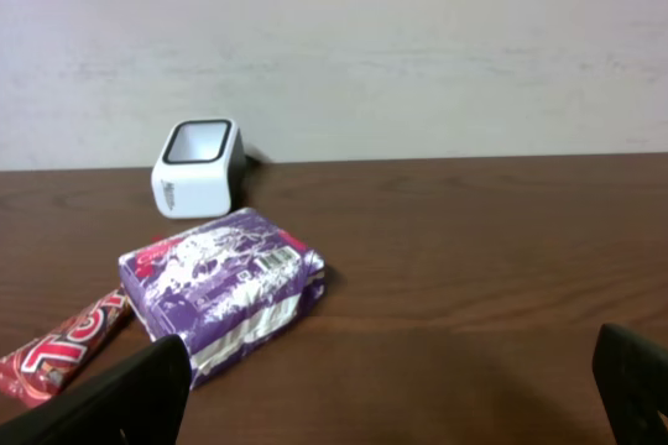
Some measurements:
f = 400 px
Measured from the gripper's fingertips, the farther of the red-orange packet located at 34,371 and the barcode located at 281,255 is the red-orange packet.
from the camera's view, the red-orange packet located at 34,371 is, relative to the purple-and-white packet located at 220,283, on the left.
